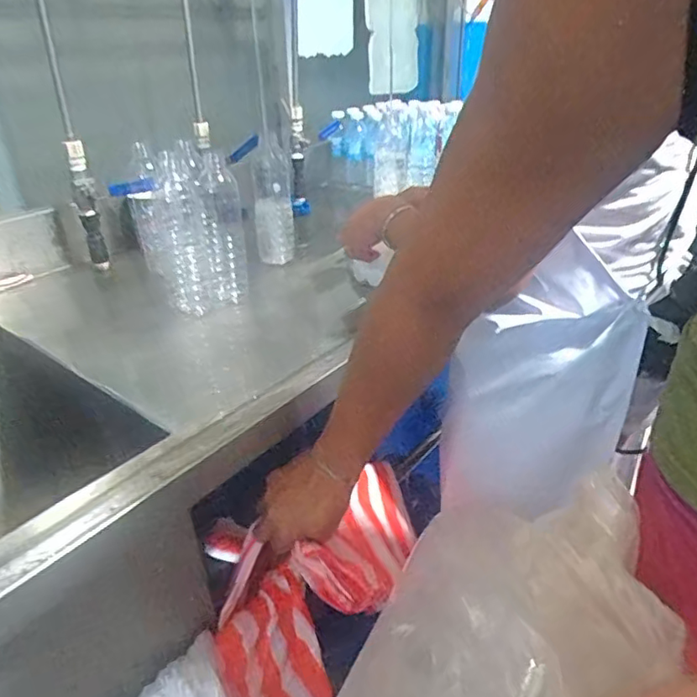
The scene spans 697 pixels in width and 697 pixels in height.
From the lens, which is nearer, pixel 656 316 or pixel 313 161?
pixel 656 316

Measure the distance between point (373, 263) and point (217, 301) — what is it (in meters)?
0.247

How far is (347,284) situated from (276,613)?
0.490m

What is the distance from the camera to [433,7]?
206.7 cm

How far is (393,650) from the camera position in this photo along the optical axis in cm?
47.4

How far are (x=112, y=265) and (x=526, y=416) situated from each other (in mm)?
767

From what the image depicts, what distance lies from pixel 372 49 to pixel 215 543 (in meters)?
1.539

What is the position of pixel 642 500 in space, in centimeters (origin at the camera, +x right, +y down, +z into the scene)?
(27.6, 14.3, 53.5)

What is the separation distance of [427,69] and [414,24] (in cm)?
16.1

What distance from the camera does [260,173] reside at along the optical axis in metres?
0.972

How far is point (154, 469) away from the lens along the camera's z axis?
20.97 inches

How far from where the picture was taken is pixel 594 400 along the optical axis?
68.2cm

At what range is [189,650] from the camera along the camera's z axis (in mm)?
684

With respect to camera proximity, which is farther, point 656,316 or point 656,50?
point 656,316

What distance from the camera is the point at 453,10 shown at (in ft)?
7.067

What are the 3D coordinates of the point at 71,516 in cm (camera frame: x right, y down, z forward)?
(-23.3, 14.2, 48.0)

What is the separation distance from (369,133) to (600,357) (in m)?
1.071

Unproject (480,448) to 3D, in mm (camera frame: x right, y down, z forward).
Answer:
(172, 129, 741)

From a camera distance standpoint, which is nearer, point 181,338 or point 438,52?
point 181,338

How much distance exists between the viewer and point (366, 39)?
1.774 metres

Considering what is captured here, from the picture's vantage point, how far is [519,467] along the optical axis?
72.6cm

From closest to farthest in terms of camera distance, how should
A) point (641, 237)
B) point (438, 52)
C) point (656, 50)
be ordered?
point (656, 50) → point (641, 237) → point (438, 52)

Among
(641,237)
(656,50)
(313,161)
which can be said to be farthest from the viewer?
(313,161)
